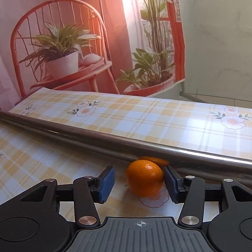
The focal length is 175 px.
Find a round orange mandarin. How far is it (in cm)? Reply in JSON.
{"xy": [145, 181], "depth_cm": 15.3}
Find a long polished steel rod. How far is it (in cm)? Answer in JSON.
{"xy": [124, 145], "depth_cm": 19.6}
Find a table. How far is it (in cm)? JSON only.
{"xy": [194, 129], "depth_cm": 24.2}
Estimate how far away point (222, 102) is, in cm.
113.5
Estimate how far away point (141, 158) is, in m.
0.187
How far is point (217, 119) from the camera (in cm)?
25.2
